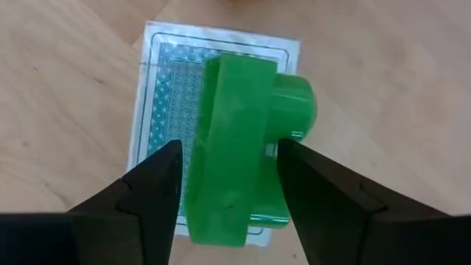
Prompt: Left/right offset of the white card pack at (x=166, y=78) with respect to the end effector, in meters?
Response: About 0.025 meters left, I think.

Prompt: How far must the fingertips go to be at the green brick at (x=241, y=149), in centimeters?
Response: The fingertips are 1.2 centimeters from the green brick at (x=241, y=149).

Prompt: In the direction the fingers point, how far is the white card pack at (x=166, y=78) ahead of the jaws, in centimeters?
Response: Around 2.4 centimeters forward.

